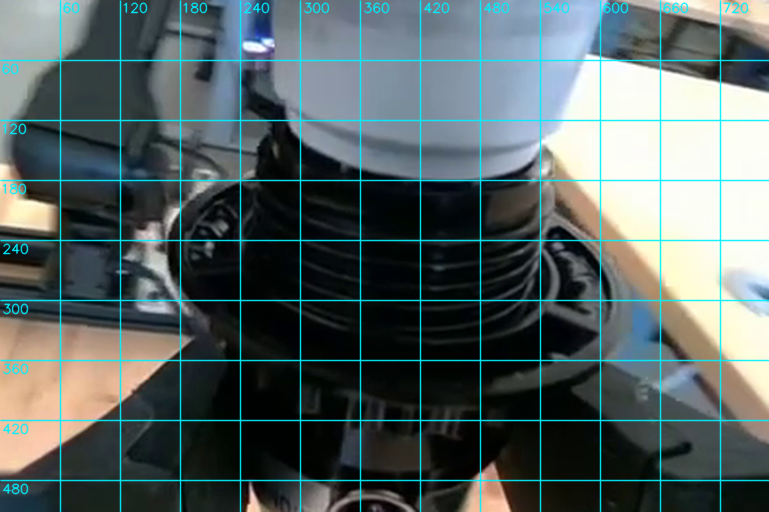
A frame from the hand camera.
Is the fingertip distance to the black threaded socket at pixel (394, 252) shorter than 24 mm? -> no
